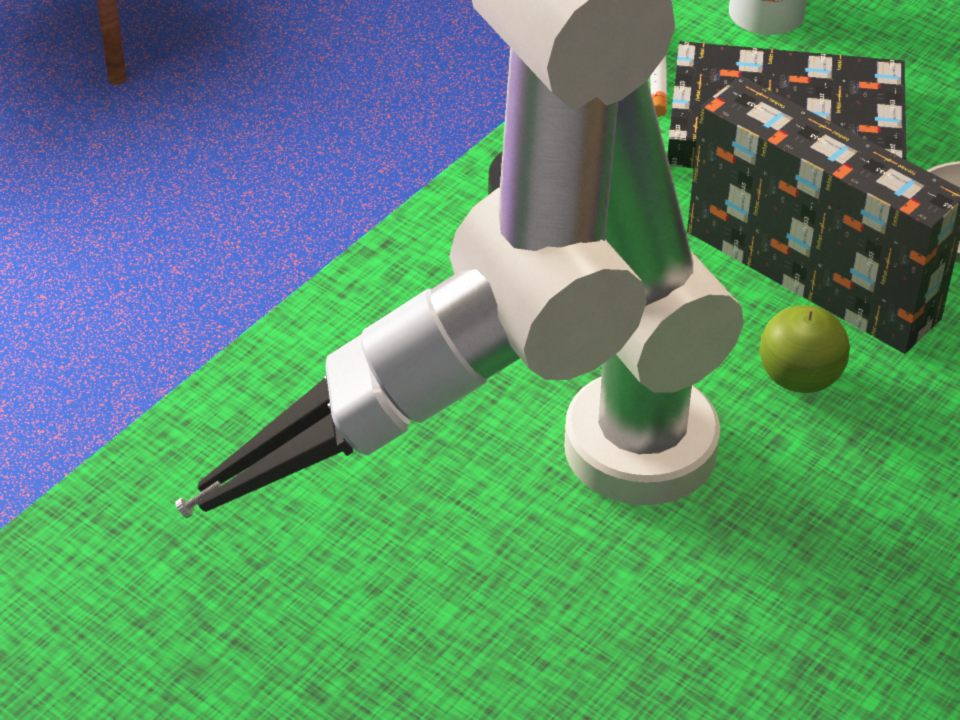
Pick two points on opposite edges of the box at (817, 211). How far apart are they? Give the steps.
True size ≈ 24.2 cm
Endpoints: (696, 148), (950, 280)
Size in the image = √((950 − 696)² + (280 − 148)²) = 286 px
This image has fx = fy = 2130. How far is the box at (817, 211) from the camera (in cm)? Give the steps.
Distance = focal length × true size ÷ size in the image = 2130 × 24.2 ÷ 286 = 180.2 cm
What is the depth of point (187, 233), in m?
2.95
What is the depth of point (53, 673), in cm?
155.8
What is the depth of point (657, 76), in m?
2.04
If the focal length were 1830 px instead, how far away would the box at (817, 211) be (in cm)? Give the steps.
Distance = focal length × true size ÷ size in the image = 1830 × 24.2 ÷ 286 = 154.8 cm
